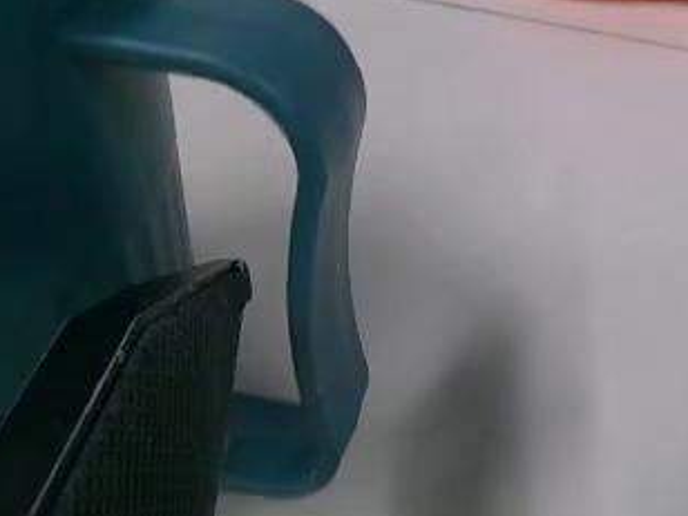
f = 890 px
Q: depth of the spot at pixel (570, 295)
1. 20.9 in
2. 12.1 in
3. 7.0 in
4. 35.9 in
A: 3. 7.0 in
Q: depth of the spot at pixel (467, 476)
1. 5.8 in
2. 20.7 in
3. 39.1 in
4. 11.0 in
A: 1. 5.8 in
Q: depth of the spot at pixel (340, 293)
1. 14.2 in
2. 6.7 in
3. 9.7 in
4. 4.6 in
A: 4. 4.6 in
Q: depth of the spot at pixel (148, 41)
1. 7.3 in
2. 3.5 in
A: 2. 3.5 in
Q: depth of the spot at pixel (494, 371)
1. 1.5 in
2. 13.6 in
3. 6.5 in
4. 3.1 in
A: 3. 6.5 in
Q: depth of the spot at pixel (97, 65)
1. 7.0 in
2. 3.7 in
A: 2. 3.7 in
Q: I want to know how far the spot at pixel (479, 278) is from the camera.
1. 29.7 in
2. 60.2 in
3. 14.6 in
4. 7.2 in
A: 4. 7.2 in
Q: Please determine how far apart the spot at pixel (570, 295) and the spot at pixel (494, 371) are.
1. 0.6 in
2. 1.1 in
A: 2. 1.1 in
